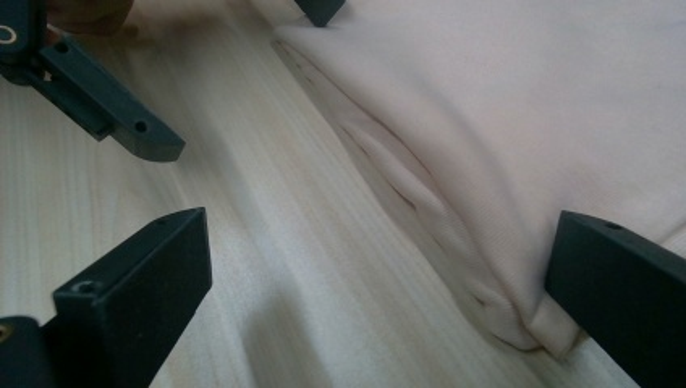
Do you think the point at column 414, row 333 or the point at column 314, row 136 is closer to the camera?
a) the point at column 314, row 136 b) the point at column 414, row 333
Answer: b
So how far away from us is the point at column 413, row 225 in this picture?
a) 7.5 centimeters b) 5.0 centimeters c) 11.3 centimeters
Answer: c
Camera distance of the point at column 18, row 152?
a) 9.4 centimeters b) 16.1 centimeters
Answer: b
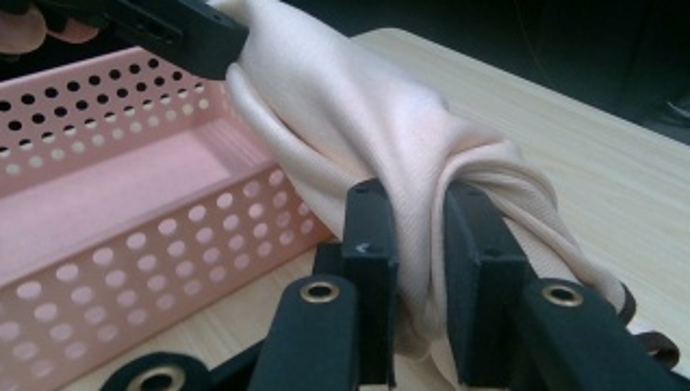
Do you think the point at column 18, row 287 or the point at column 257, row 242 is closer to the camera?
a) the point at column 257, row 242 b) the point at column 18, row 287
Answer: b
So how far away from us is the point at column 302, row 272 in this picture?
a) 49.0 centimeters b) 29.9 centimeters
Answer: b
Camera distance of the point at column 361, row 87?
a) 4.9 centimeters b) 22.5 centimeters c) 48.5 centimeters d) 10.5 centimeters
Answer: d
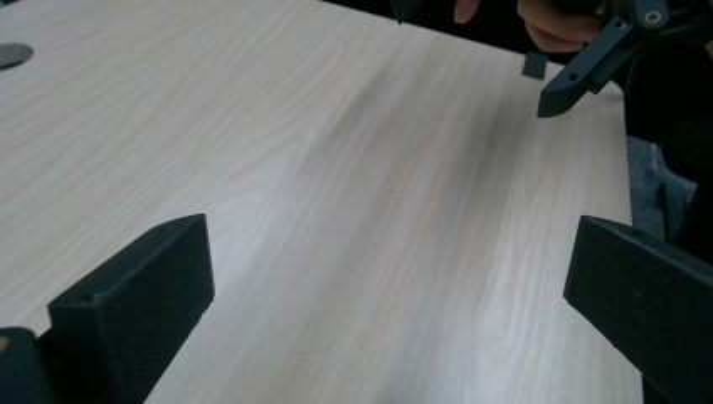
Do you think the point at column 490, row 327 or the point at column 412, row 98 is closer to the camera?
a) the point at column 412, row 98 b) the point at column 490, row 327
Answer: b
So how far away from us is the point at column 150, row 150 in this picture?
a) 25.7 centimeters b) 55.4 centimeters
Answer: a
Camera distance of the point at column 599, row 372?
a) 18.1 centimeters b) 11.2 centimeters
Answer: a
